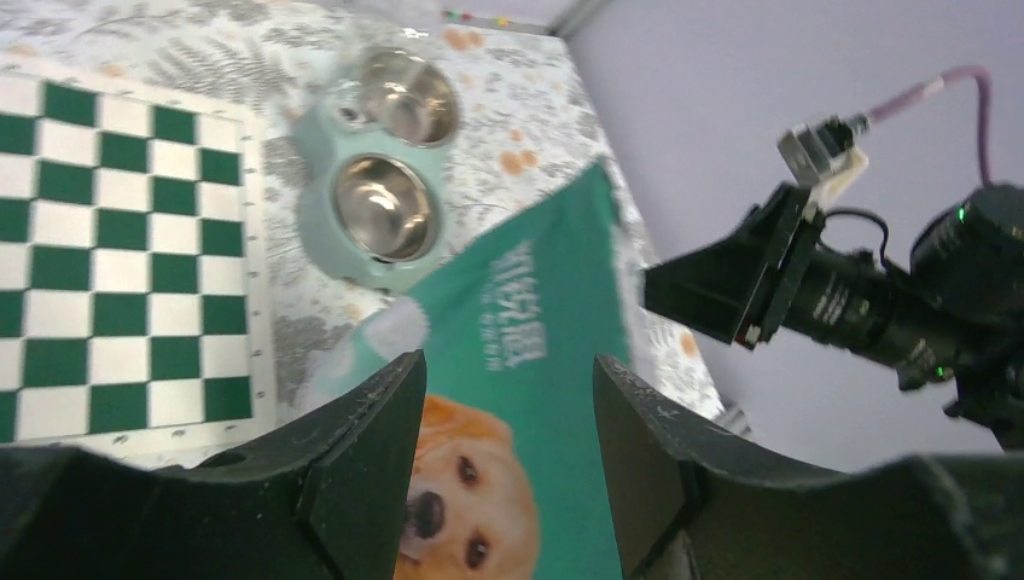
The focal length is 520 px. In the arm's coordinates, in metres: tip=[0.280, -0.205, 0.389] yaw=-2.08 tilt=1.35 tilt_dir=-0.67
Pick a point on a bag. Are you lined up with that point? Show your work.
Bag: at (510, 317)
Going straight down, the gripper lands at: (245, 469)
Offset right in the picture: about 0.053 m
Offset up in the picture: about 0.049 m
Picture right, in the arm's axes = (cos(yaw), sin(yaw)) = (cos(-2.08), sin(-2.08)) = (-0.487, -0.873)
Picture up, in the arm's axes = (-sin(yaw), cos(yaw)) = (0.873, -0.487)
Move = offset right * picture right + offset up * picture up = 0.053 * (-0.487, -0.873) + 0.049 * (0.873, -0.487) = (0.017, -0.070) m
Goal = tip + move = (0.280, -0.205) + (0.017, -0.070) = (0.297, -0.275) m
Distance to move = sqrt(0.017^2 + (-0.070)^2) = 0.072 m
Lined up (within 0.02 m)? 0.072 >= 0.02, so no
